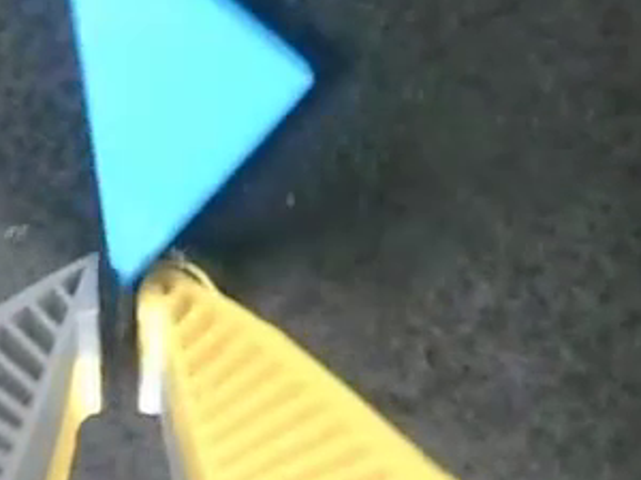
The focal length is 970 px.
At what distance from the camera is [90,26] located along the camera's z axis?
0.337 ft

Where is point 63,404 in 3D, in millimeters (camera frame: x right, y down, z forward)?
(-28, 18, 105)

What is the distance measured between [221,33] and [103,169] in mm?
21

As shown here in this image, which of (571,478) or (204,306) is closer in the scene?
(204,306)

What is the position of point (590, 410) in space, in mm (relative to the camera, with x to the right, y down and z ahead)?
(33, 21, 134)

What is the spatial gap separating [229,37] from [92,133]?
0.90 inches

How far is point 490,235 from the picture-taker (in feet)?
0.401

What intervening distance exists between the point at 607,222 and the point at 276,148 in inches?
1.55

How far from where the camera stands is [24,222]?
0.121 metres

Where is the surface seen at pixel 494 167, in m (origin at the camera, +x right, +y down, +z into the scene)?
(0.020, -0.009, 0.118)

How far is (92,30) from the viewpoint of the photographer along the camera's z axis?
0.338 feet

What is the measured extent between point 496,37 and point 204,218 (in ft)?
0.133

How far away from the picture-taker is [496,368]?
131 mm

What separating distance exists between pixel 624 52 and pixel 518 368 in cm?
4.2

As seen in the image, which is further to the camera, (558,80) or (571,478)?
(571,478)

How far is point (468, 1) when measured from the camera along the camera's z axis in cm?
10.9

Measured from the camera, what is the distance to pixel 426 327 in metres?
0.128

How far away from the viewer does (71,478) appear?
139 millimetres

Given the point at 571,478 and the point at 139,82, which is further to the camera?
the point at 571,478

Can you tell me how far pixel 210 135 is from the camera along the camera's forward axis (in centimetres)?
10.8

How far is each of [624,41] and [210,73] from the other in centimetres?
4.5
